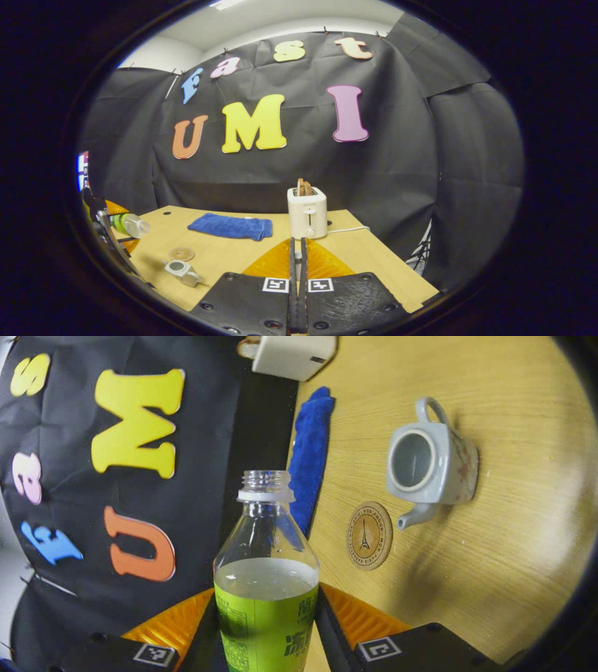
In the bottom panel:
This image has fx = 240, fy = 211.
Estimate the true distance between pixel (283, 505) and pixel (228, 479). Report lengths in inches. 19.6 inches
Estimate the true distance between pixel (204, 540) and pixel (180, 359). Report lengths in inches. 23.0 inches
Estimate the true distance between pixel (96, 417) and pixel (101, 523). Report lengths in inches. 15.1 inches
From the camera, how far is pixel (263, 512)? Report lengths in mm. 111 millimeters
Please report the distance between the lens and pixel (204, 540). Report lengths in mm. 612 millimeters
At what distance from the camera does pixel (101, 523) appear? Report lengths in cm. 52.8 centimeters
